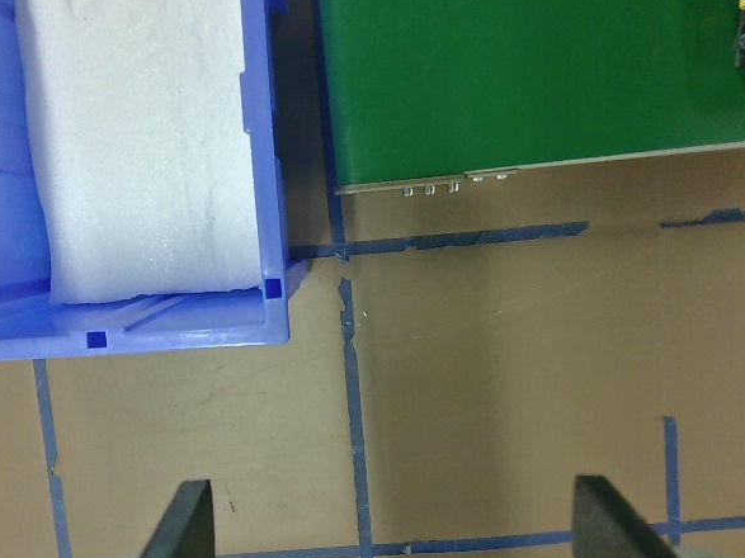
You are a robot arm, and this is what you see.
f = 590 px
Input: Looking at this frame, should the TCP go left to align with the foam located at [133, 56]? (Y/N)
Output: Y
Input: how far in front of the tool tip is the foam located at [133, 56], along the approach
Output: Ignoring sideways offset, the foam located at [133, 56] is ahead of the fingertips along the approach axis by 25.8 cm.
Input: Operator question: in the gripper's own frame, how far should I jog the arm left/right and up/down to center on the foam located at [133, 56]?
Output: Aligning the claw with the foam located at [133, 56] in the gripper's own frame takes 15.5 cm left and 18.2 cm up.
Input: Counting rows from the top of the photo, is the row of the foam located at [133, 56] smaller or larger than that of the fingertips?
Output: The row number is smaller for the foam located at [133, 56].
